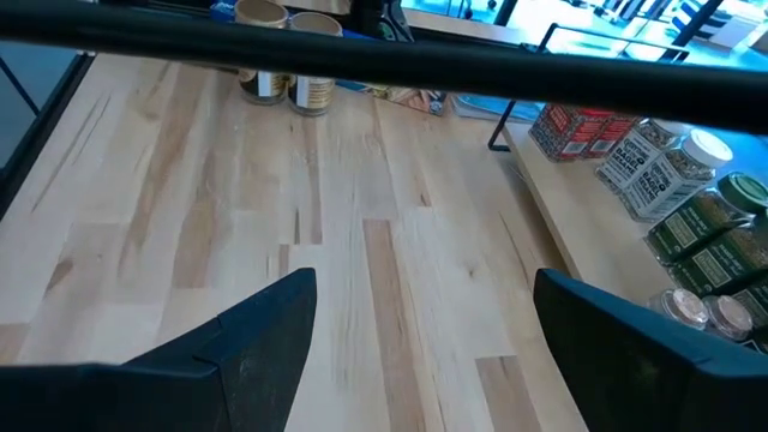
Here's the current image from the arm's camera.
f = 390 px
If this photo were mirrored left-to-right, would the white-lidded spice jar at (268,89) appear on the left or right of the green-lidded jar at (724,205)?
Right
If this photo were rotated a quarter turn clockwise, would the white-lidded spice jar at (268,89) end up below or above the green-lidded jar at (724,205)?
Above
